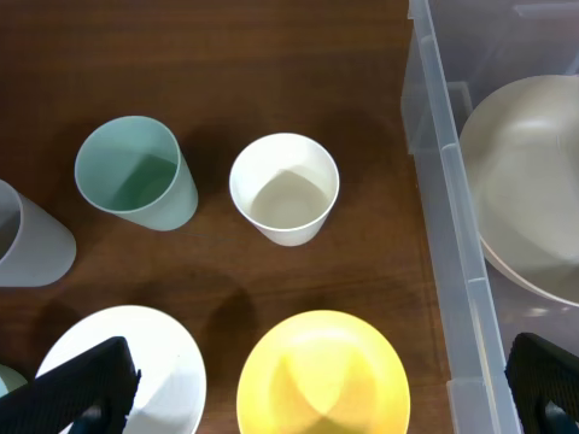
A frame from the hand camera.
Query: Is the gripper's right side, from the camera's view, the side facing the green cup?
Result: No
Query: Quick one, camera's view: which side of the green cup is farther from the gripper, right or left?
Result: Left
